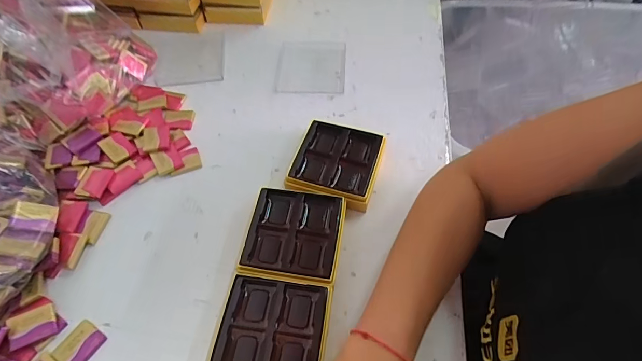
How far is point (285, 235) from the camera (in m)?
0.389
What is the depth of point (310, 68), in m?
0.565
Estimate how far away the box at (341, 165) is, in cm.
45.3
